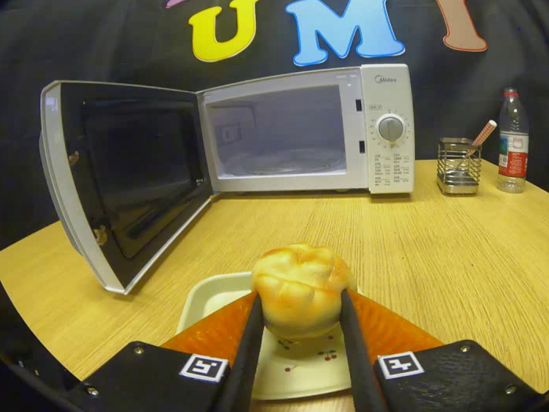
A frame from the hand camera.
Which of these is closer to the viewer: the spot at pixel (383,208) or the spot at pixel (294,298)? Format: JSON
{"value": "spot at pixel (294,298)"}
Which of these is closer to the viewer: the spot at pixel (135,308) or the spot at pixel (188,136)? Format: JSON
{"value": "spot at pixel (135,308)"}
Which of these is closer to the viewer: the spot at pixel (406,205) or the spot at pixel (153,99)? Format: JSON
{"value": "spot at pixel (153,99)"}
Can you estimate how far the spot at pixel (383,208) is from the spot at pixel (135,308) (cm)? Format: JSON
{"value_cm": 38.0}
please estimate depth for the spot at pixel (368,44)
Give it in cm. Format: JSON
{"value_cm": 55.5}
Distance of the spot at pixel (188,136) relative to the spot at pixel (406,205) (cm)? Format: JSON
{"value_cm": 39.5}
Please compute the straight-line distance between the spot at pixel (294,298) and the spot at pixel (153,99). Give it in cm. Format: JSON
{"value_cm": 32.8}
